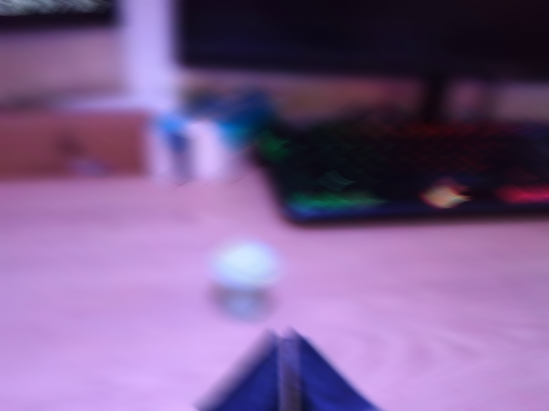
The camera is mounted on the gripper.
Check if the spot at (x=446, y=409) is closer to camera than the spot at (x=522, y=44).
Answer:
yes
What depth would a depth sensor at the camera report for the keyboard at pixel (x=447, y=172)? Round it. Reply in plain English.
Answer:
Depth: 45cm.
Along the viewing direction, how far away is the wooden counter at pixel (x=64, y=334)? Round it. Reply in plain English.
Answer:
The depth is 30cm.
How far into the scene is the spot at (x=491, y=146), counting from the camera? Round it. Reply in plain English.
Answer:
Approximately 49cm.
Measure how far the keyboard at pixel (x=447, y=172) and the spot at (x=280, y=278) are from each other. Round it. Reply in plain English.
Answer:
My estimate is 18cm.
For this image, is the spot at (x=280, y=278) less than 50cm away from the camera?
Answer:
yes
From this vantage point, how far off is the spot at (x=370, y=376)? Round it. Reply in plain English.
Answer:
Its depth is about 29cm.
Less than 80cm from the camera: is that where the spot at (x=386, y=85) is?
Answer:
yes
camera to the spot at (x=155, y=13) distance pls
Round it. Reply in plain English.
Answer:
Roughly 47cm.
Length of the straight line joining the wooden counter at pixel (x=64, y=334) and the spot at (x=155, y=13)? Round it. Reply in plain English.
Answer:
roughly 30cm
